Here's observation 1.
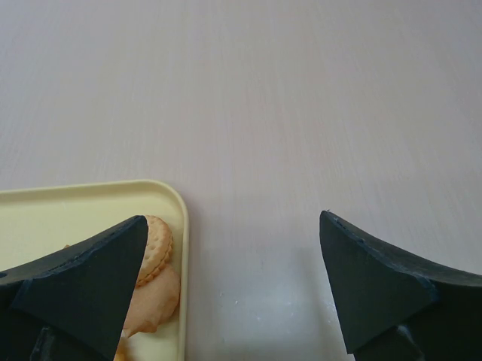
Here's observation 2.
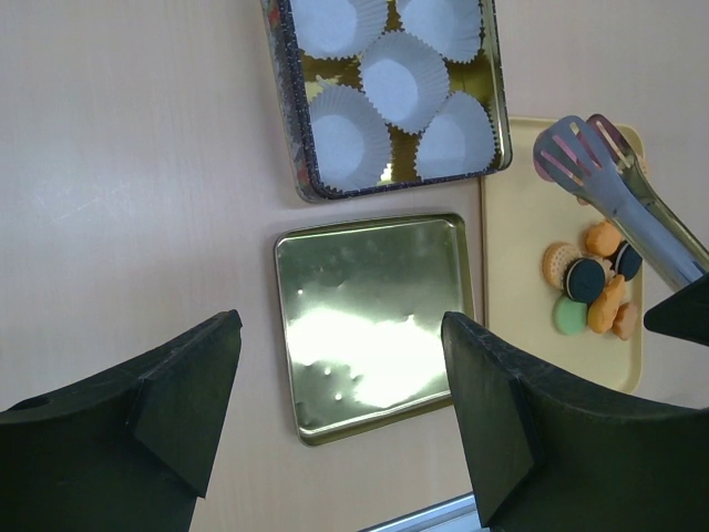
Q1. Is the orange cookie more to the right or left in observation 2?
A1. Right

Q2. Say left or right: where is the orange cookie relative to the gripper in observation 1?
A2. Left

